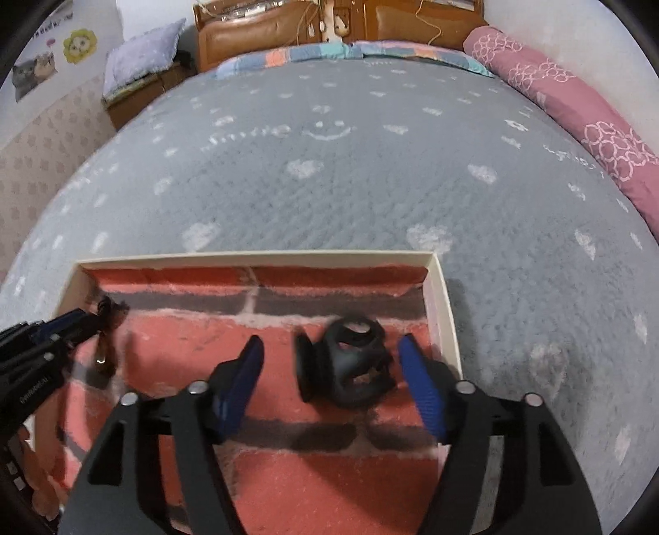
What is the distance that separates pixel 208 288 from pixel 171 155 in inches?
12.94

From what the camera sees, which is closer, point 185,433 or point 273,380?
point 185,433

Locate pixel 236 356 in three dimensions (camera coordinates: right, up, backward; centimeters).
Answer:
(-5.9, -5.4, -14.4)

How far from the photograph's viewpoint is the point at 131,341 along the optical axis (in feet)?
0.49

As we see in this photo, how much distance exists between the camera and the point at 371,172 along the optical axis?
9.76 inches

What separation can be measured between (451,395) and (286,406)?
9.2 cm

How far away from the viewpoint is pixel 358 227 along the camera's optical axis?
20.1 centimetres

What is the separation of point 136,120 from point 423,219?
1.14 meters

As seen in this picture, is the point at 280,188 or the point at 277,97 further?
the point at 277,97

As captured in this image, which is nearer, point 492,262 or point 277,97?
point 492,262

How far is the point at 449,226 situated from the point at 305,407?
0.17 metres

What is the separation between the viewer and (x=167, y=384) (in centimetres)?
13.2

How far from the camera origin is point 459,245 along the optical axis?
0.18 m

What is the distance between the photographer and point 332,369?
0.10 m

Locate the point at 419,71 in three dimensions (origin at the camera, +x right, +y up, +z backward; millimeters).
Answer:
(300, 675, -626)

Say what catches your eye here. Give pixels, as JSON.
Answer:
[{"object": "bedside cabinet", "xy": [136, 90]}, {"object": "wooden headboard", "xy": [264, 25]}]

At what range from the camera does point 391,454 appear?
106 mm

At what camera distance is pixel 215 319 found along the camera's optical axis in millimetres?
160
